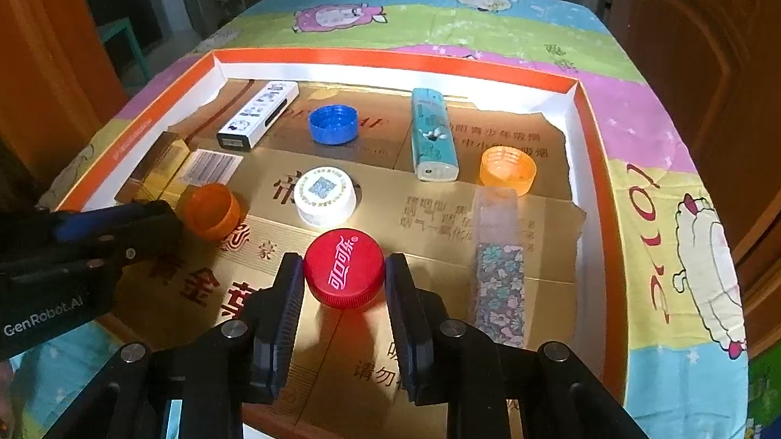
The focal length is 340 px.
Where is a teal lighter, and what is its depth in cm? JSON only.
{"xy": [431, 134], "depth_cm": 18.6}
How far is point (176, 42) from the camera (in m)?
2.277
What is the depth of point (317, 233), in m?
0.165
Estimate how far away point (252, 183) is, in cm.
19.2
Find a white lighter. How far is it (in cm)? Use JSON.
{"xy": [259, 115], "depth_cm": 22.0}
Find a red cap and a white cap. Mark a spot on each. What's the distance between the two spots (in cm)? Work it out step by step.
Red cap: pixel (345, 274), depth ≈ 11.7 cm
White cap: pixel (324, 202), depth ≈ 16.1 cm
Difference in the image plane ≈ 2.4 cm
Depth difference = 16.1 - 11.7 = 4.4 cm
Straight-line distance = sqrt(difference in the image plane^2 + depth difference^2) = sqrt(2.4^2 + 4.4^2) = 5.0 cm
